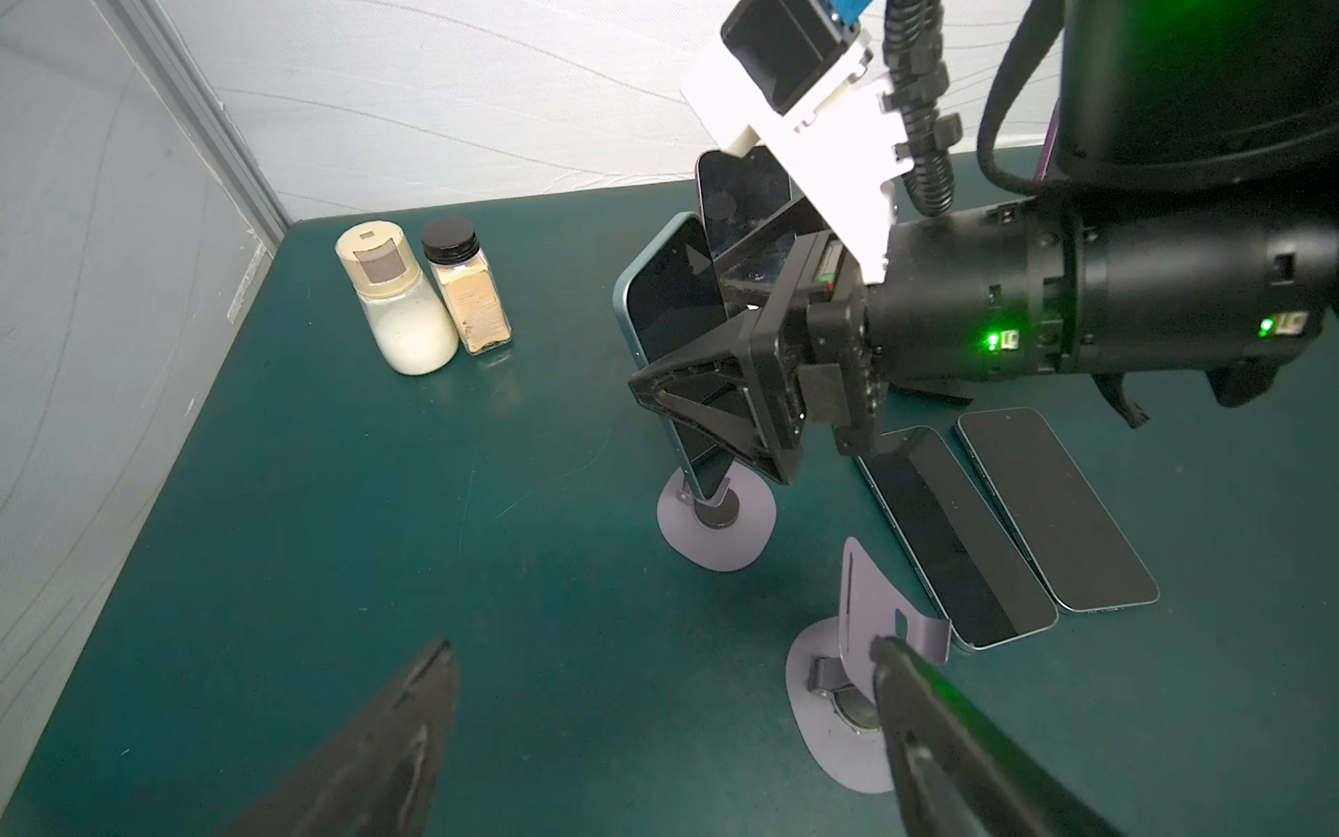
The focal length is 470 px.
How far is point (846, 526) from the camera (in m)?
0.34
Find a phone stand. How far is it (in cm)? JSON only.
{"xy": [718, 533], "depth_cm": 33.4}
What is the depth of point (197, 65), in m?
0.47
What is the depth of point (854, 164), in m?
0.15
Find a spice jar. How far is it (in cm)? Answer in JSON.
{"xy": [402, 306], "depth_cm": 37.9}
